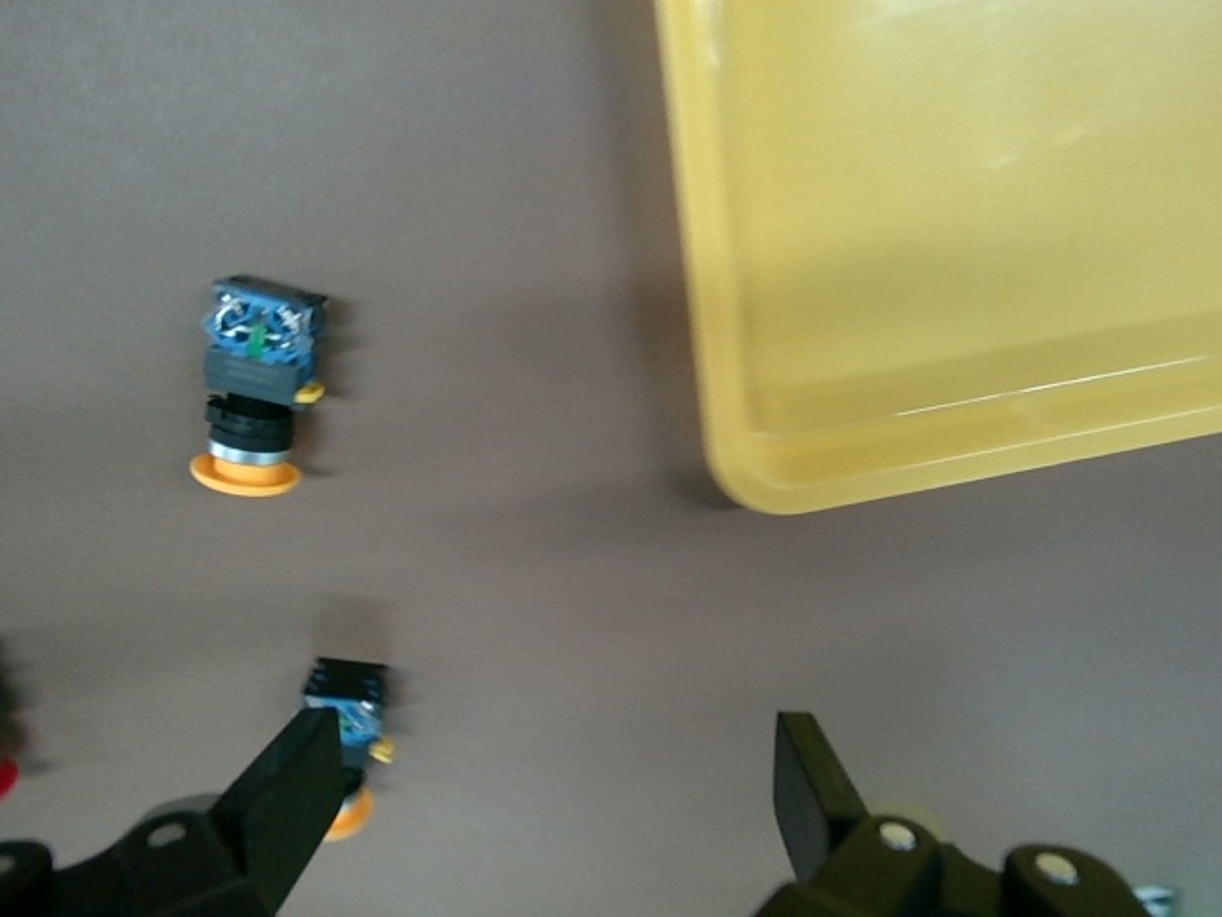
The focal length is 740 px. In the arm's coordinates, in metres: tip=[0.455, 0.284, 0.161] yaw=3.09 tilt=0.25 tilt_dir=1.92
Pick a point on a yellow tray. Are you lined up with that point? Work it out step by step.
Yellow tray: pixel (951, 201)
Going straight down, the gripper lands at: (548, 468)
Gap right in the image ~ 0.168 m
Gap up in the image ~ 0.109 m
Image right, in the arm's axes = (cos(yaw), sin(yaw)) = (cos(3.09), sin(3.09)) = (-0.999, 0.052)
Image up, in the arm's axes = (-sin(yaw), cos(yaw)) = (-0.052, -0.999)
Move = gap right * image right + gap up * image up = 0.168 * (-0.999, 0.052) + 0.109 * (-0.052, -0.999) = (-0.174, -0.100) m
Goal = tip + move = (0.455, 0.284) + (-0.174, -0.100) = (0.281, 0.184) m
Length of the move = sqrt((-0.174)**2 + (-0.100)**2) = 0.201 m
Lined up (within 0.02 m)? 0.201 >= 0.02, so no
